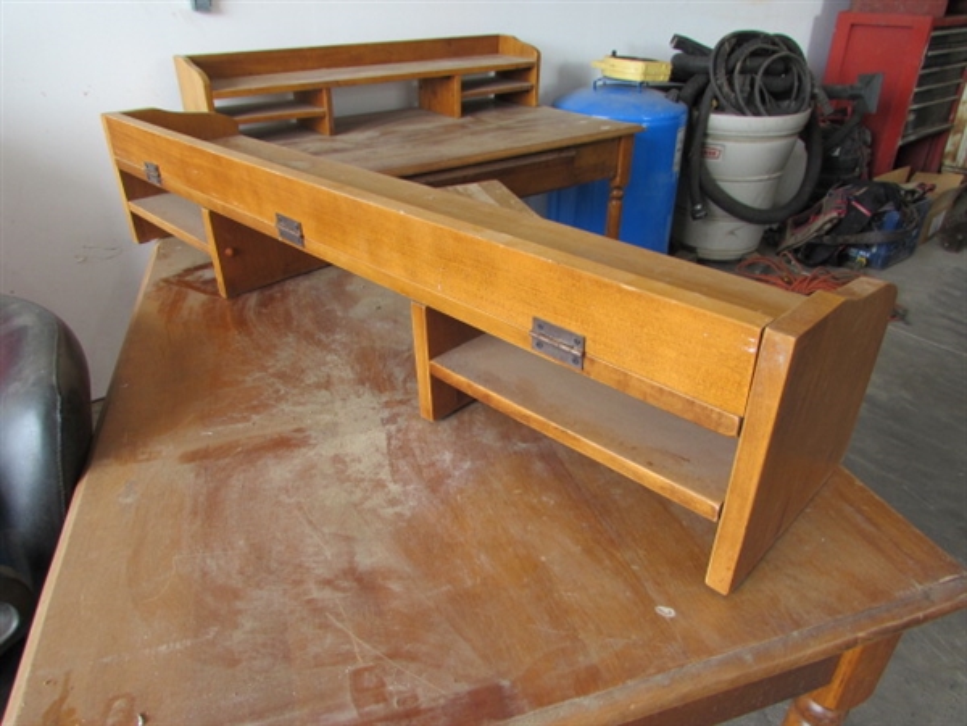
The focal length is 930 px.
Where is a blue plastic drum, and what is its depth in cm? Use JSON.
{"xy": [643, 165], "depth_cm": 349.9}
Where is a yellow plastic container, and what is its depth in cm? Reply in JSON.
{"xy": [634, 68], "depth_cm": 341.9}
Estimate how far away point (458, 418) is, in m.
1.843
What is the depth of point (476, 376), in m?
1.753
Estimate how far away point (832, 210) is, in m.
4.069
